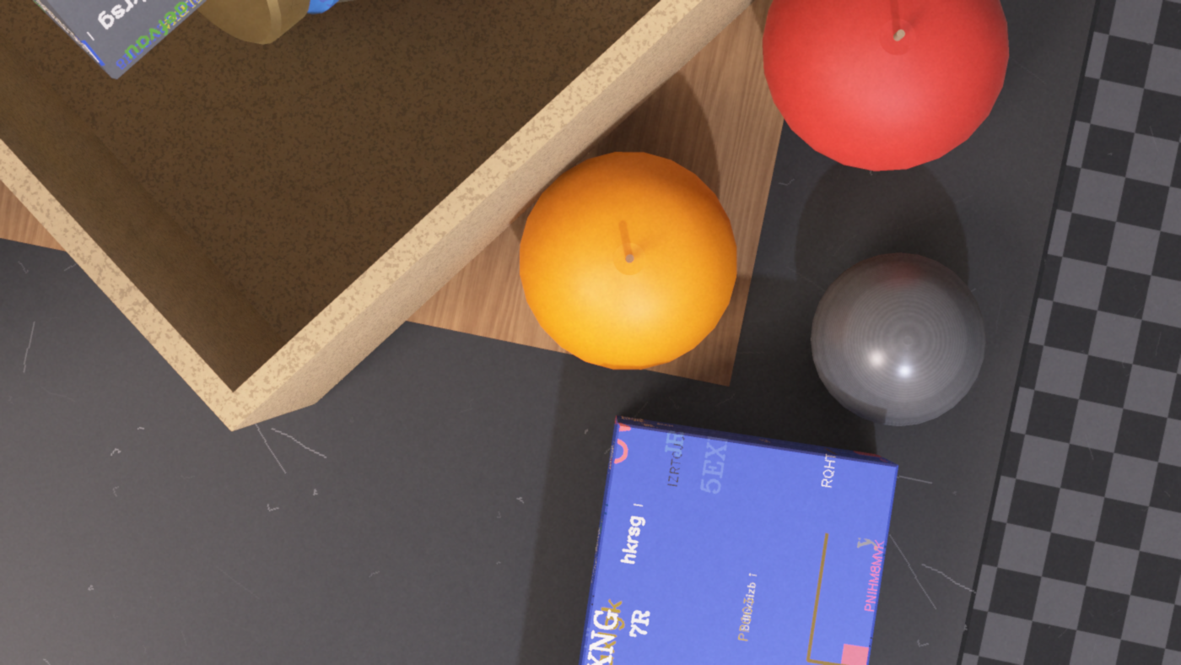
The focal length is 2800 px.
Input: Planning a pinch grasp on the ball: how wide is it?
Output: ~56 mm
